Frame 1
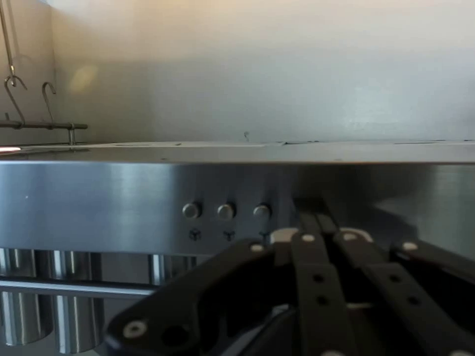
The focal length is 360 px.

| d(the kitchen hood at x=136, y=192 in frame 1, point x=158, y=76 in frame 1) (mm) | 535 |
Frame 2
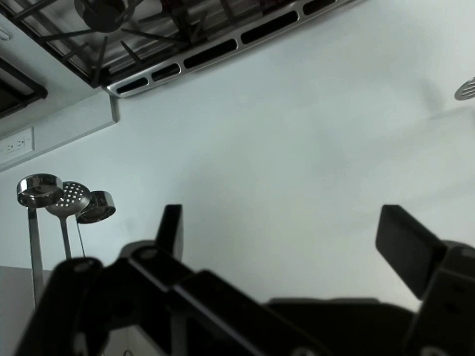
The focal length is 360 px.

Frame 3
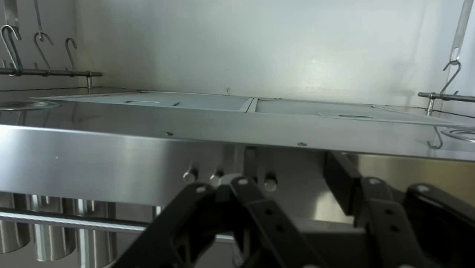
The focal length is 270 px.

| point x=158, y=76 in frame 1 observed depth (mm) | 678 |
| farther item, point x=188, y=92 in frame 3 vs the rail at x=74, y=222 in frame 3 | point x=188, y=92 in frame 3 |
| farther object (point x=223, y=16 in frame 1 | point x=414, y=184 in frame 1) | point x=223, y=16 in frame 1 |
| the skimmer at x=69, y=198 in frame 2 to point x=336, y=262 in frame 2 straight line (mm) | 508 |
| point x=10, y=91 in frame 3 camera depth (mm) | 423 |
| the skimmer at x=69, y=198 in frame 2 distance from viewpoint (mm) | 602 |
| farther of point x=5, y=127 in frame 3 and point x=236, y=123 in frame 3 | point x=236, y=123 in frame 3 |
